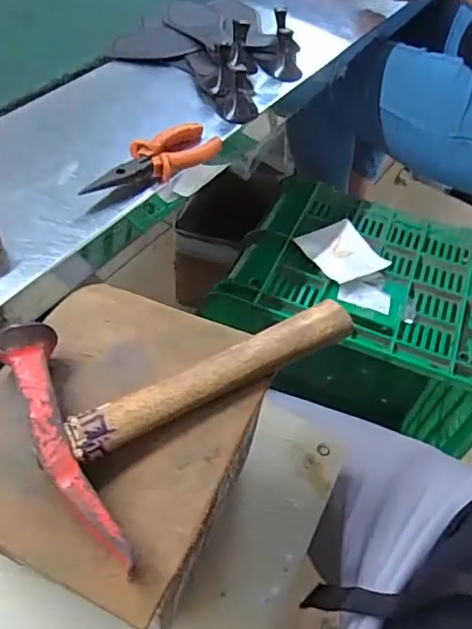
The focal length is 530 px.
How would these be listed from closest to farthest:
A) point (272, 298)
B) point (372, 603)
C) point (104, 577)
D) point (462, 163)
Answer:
point (104, 577), point (372, 603), point (272, 298), point (462, 163)

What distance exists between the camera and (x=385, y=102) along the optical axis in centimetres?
79.5

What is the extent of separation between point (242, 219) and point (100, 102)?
82.3 cm

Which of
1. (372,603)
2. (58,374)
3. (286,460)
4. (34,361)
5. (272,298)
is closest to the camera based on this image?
(34,361)

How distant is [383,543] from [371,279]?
38.6cm

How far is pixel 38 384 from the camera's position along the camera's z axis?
292mm

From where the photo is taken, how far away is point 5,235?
0.442 metres

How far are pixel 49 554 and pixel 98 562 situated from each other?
2.6 cm

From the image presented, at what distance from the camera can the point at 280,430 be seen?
0.480 m

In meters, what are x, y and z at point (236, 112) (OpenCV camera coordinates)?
(0.000, -0.217, 0.572)

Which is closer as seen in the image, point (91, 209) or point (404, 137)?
point (91, 209)

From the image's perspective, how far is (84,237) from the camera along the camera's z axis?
0.455 metres

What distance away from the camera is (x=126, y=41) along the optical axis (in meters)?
0.651

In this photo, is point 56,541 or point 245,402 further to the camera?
point 245,402

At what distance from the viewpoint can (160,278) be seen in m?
1.394

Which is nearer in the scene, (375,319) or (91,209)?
(91,209)

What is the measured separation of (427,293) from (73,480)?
0.608 meters

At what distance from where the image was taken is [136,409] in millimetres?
293

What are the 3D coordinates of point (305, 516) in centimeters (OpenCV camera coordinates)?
(5.8, 16.8, 43.9)

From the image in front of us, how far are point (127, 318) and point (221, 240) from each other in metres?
0.878

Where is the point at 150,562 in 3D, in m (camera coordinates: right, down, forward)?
(-0.043, 0.125, 0.266)

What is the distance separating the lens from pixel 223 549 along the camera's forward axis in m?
0.415

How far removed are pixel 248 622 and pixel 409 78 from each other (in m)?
0.747
